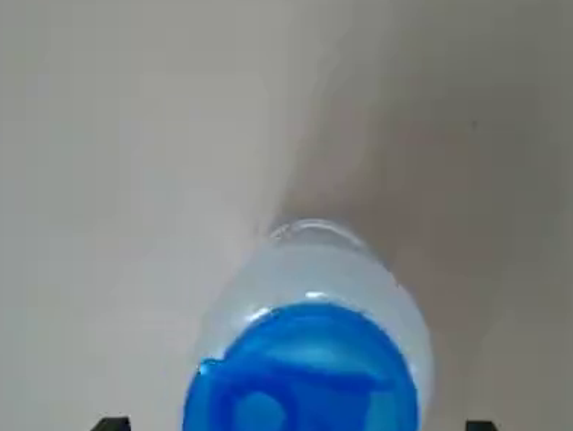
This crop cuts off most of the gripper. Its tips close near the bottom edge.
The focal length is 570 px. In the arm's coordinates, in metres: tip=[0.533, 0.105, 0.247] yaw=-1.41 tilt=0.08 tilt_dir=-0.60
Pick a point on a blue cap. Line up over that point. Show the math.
Blue cap: pixel (301, 409)
Where the gripper would land: (301, 414)
Error right in the image ≈ 0.000 m
Error up in the image ≈ 0.001 m
Image right, in the arm's axes = (cos(yaw), sin(yaw)) = (cos(-1.41), sin(-1.41)) = (0.160, -0.987)
Image up, in the arm's axes = (-sin(yaw), cos(yaw)) = (0.987, 0.160)
Move = error right · image right + error up · image up = 0.000 · (0.160, -0.987) + 0.001 · (0.987, 0.160) = (0.001, 0.000) m
New position = tip + move = (0.533, 0.105) + (0.001, 0.000) = (0.534, 0.105) m
Distance to move = √(0.001² + 0.000²) = 0.001 m
Already lined up (within 0.02 m)? 0.001 < 0.02, so yes
